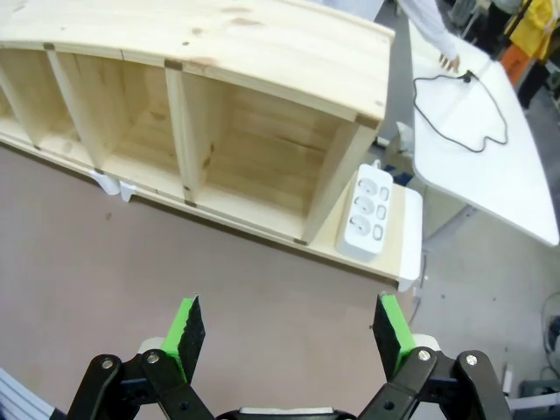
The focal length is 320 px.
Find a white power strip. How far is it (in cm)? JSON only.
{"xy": [360, 240], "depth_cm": 49.2}
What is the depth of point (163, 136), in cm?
55.0
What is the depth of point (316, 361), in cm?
47.4
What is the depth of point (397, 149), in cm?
164.9
